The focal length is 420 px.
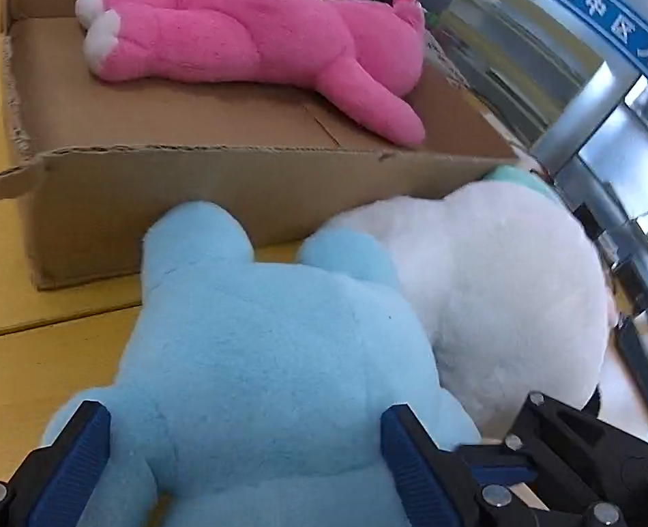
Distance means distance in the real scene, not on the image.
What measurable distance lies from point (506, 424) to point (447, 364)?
0.164 ft

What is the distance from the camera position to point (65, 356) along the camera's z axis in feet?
0.525

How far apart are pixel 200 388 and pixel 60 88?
0.282m

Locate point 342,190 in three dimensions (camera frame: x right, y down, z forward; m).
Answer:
(0.011, -0.042, 0.239)

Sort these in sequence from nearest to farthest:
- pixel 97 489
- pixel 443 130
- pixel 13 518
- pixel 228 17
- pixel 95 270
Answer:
pixel 13 518
pixel 97 489
pixel 95 270
pixel 228 17
pixel 443 130

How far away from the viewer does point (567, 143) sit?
819mm

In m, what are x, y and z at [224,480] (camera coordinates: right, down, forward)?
(-0.025, 0.059, 0.100)

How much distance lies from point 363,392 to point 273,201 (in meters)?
0.120

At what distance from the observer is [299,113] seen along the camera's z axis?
386 millimetres

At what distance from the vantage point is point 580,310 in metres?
0.196

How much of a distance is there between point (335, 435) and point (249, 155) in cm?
11.3

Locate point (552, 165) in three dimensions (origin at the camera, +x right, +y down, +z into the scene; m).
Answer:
(0.542, -0.230, 0.862)

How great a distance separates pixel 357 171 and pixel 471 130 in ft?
0.953

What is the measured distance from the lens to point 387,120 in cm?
40.2

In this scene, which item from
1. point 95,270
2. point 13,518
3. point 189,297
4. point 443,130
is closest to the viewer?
point 13,518

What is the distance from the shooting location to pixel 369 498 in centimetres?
10.2

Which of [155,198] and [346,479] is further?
[155,198]

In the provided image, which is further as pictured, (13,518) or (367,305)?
(367,305)

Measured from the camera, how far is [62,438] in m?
0.079

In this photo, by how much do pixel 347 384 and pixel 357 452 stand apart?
20 millimetres

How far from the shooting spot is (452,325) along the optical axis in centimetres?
20.8

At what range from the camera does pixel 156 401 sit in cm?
10.4

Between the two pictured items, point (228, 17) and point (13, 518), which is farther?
point (228, 17)
